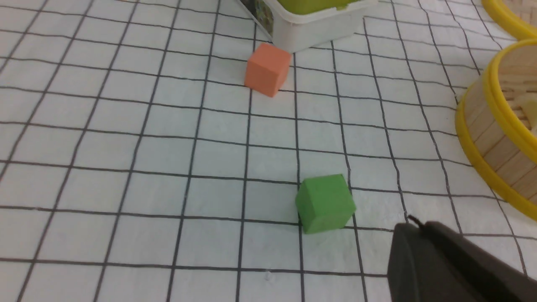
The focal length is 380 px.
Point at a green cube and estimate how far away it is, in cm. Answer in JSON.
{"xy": [325, 203], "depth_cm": 29.0}
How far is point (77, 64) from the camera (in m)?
0.384
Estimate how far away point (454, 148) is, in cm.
39.9
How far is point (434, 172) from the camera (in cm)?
37.5
